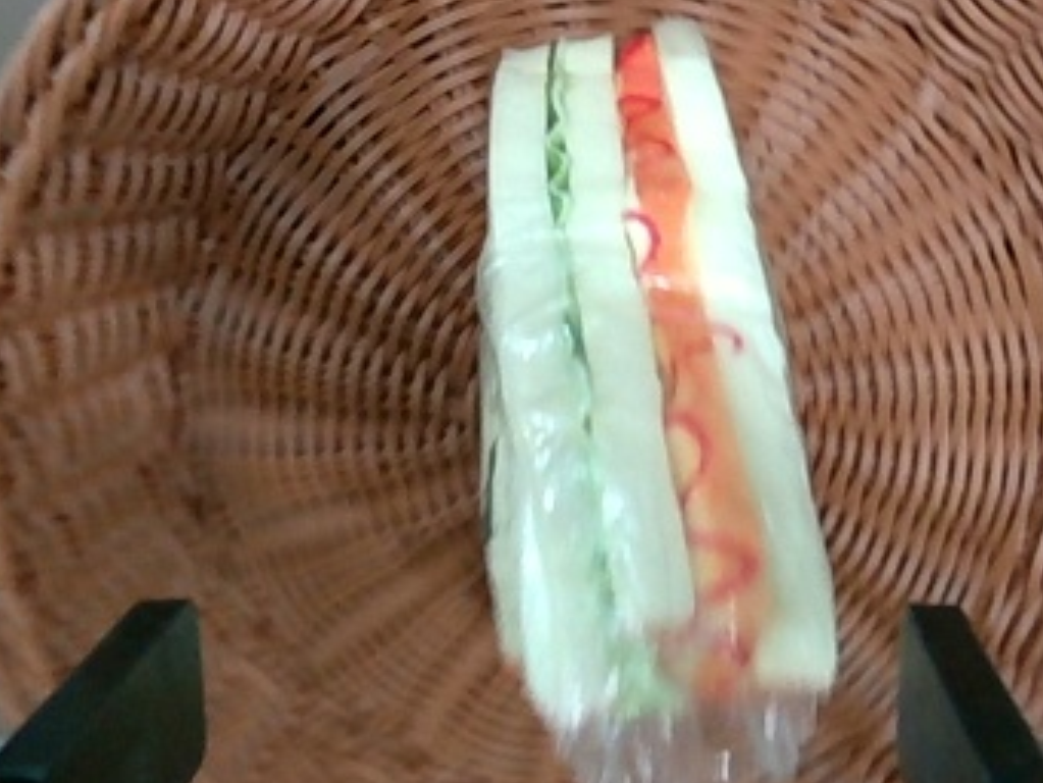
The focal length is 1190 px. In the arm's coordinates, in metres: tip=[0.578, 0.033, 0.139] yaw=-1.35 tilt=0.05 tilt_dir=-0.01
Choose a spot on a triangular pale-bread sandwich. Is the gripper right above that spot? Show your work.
Triangular pale-bread sandwich: at (640, 411)
Spot straight below the gripper: (568, 553)
Offset right in the image ≈ 0.012 m
Offset up in the image ≈ 0.019 m
Image right, in the arm's axes = (cos(yaw), sin(yaw)) = (cos(-1.35), sin(-1.35)) = (0.219, -0.976)
Image up, in the arm's axes = (-sin(yaw), cos(yaw)) = (0.976, 0.219)
Move = offset right × image right + offset up × image up = 0.012 × (0.219, -0.976) + 0.019 × (0.976, 0.219) = (0.021, -0.008) m
New position = tip + move = (0.578, 0.033) + (0.021, -0.008) = (0.599, 0.025) m
Distance to move = √(0.021² + (-0.008)²) = 0.022 m
Lined up (within 0.02 m)? 0.022 ≥ 0.02, so no
